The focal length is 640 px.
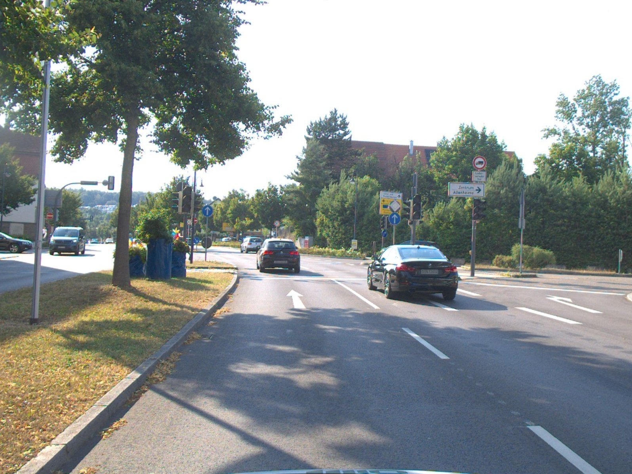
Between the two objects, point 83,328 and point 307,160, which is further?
point 307,160

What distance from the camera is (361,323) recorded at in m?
11.7

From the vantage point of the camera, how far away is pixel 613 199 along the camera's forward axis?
136 ft

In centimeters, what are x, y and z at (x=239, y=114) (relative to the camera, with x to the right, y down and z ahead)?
(-183, -278, 1525)

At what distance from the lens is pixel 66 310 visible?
11.9 m

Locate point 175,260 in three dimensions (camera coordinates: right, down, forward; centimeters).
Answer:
(-459, 72, 2088)

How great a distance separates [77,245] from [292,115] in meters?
31.3

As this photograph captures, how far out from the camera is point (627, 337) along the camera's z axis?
10373mm

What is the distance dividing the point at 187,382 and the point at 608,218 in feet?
136

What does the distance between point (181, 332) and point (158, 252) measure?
35.0ft

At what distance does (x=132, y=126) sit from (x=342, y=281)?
1000cm

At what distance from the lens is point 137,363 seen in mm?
7119

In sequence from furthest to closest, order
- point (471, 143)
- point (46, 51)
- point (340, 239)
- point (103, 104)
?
point (471, 143)
point (340, 239)
point (103, 104)
point (46, 51)

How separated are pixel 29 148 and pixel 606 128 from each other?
204 feet

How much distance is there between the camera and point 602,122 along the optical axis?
65.4 metres

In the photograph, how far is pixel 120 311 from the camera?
39.2 ft

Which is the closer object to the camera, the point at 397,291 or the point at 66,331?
the point at 66,331

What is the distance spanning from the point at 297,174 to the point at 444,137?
16461 mm

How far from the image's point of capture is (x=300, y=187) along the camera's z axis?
229ft

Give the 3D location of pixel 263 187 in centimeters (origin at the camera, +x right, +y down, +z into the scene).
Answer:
(-582, -521, 7102)

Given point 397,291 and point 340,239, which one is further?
point 340,239

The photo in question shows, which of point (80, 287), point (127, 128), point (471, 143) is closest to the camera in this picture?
point (80, 287)

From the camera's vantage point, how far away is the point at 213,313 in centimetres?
1270
